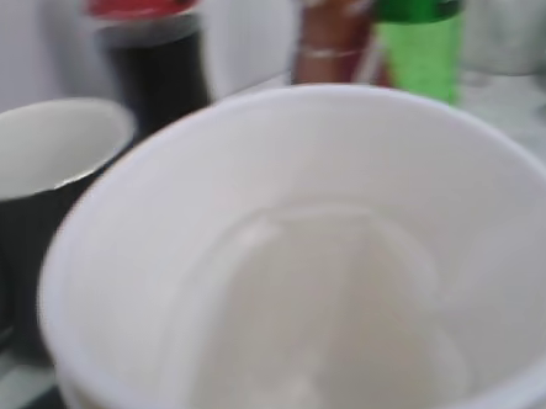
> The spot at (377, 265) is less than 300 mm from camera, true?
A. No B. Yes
B.
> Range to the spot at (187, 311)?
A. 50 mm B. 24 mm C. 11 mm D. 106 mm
D.
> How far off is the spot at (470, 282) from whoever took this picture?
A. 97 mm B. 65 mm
A.
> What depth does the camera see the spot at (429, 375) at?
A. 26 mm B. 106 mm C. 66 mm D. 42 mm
B.
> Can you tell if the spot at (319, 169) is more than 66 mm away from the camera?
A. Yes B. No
A.
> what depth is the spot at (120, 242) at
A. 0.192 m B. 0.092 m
B.
